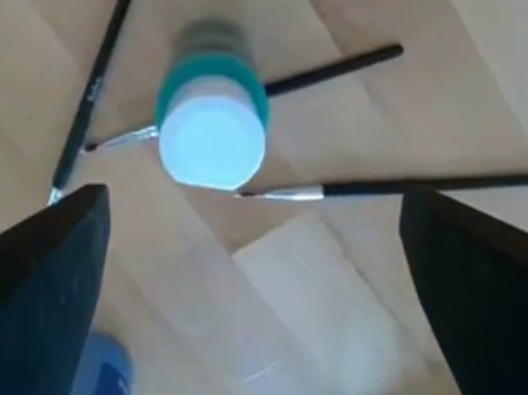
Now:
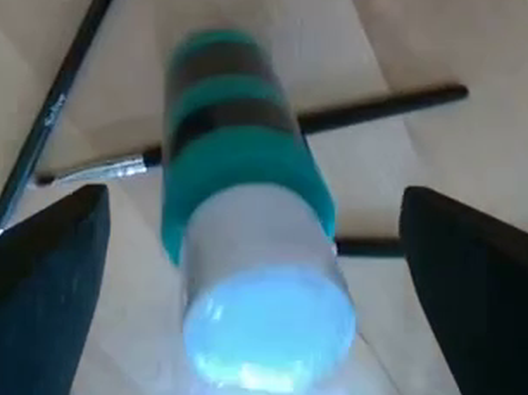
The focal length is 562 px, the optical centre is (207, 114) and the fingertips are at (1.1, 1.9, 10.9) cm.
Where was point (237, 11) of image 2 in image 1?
[220, 3]
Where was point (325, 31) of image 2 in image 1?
[284, 13]
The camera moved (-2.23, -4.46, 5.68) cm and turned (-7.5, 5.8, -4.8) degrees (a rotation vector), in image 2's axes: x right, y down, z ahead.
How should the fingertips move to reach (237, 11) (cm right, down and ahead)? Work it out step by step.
In image 1: (220, 3)
Lens distortion: small
With the camera's turn undone = (220, 3) rotated by (7.5, -5.8, 4.8) degrees = (175, -77)
Parallax in y = -77 - 11 = -88 px
Pixels from centre = -77 - 114 = -191 px
Depth = (focal length * move down - pixels from centre * move ahead) / parallax = (562 * (-4.46) - (-191) * 5.68) / (-88) = (-2506.52 - (-1084.88)) / (-88) = -1421.64 / (-88) = 16.2 cm
Right of the camera = (x - centre x) * depth / focal length = (237 - 207) * 16.2 / 562 = 0.9 cm
Down from the camera = (y - centre y) * depth / focal length = (11 - 114) * 16.2 / 562 = -3.0 cm
From the fingertips = (right, down, depth) - fingertips = (0.9, -3.0, 16.2) - (1.1, 1.9, 10.9) = (-0.2, -4.9, 5.3) cm
Would closing now pinch that exact spot? no
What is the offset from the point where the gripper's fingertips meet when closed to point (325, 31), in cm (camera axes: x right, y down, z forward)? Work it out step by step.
In image 1: (284, 13)
Lens distortion: small
With the camera's turn undone = (284, 13) rotated by (7.5, -5.8, 4.8) degrees = (240, -59)
Parallax in y = -59 - 31 = -90 px
Pixels from centre = -59 - 114 = -173 px
Depth = (focal length * move down - pixels from centre * move ahead) / parallax = (562 * (-4.46) - (-173) * 5.68) / (-90) = (-2506.52 - (-982.64)) / (-90) = -1523.88 / (-90) = 16.9 cm
Right of the camera = (x - centre x) * depth / focal length = (325 - 207) * 16.9 / 562 = 3.5 cm
Down from the camera = (y - centre y) * depth / focal length = (31 - 114) * 16.9 / 562 = -2.5 cm
From the fingertips = (right, down, depth) - fingertips = (3.5, -2.5, 16.9) - (1.1, 1.9, 10.9) = (2.4, -4.4, 6.0) cm
Would closing now pinch that exact spot? no
